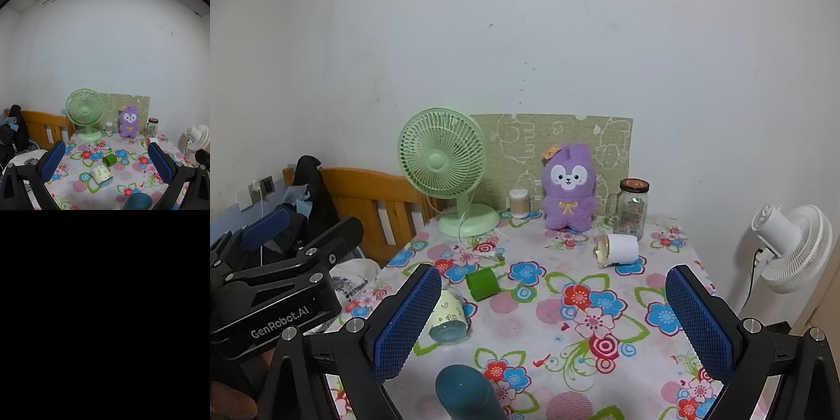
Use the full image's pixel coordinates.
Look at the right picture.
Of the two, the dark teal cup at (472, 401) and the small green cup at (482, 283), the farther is the small green cup.
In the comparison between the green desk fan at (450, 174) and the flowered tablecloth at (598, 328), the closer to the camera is the flowered tablecloth.
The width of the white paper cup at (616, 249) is 6.3cm.
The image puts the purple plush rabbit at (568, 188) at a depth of 66.9cm.
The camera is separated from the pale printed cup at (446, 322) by 32.8cm.
